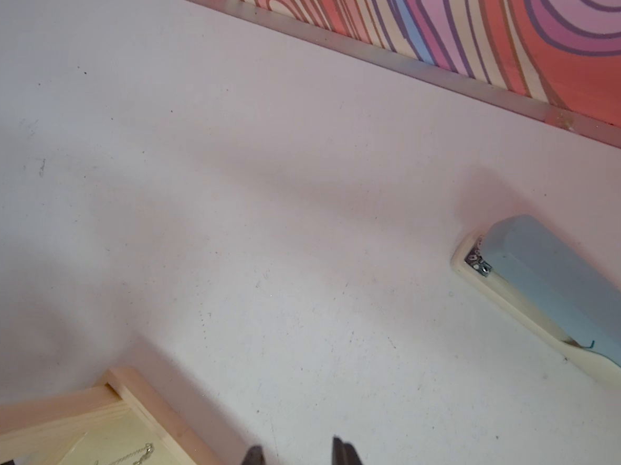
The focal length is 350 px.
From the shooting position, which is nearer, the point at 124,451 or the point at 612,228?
the point at 124,451

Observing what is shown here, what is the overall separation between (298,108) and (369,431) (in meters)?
0.274

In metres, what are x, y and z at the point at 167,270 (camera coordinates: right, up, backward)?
(-0.124, -0.032, -0.302)

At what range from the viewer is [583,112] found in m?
0.363

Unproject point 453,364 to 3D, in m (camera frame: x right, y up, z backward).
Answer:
(0.115, -0.101, -0.281)

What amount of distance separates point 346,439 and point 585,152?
12.59 inches

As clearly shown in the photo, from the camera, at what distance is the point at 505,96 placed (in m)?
0.369

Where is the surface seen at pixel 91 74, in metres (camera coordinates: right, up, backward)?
(-0.218, 0.145, -0.359)

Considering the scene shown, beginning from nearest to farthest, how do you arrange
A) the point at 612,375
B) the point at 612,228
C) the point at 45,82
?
1. the point at 612,375
2. the point at 612,228
3. the point at 45,82

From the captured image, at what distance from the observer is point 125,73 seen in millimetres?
359

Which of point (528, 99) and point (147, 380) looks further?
point (528, 99)

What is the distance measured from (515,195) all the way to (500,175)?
2.2 centimetres

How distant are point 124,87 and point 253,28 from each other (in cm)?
14.0

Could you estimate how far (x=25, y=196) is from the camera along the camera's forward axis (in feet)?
1.052

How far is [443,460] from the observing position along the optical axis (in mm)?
260

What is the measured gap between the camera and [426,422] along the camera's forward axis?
26.8 cm

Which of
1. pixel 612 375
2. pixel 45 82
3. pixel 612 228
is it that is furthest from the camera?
pixel 45 82

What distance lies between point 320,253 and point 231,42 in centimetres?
22.2

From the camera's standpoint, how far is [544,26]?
315mm

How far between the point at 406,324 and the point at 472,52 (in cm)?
25.4

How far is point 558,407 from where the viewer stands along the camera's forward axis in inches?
10.70

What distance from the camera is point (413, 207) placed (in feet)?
1.047
